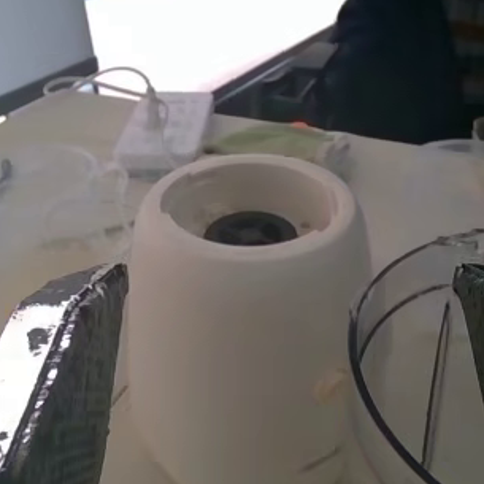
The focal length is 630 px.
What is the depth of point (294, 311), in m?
0.268
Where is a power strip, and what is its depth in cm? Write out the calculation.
Location: (140, 153)
Endpoints: (121, 134), (205, 134)
Size in the image = 205 - 121 = 84 px
Real size: about 9.1 cm
Distance from the camera = focal length * real size / size in the image = 630 * 9.1 / 84 = 68.2 cm
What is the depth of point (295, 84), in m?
1.139
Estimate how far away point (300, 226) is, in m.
0.312
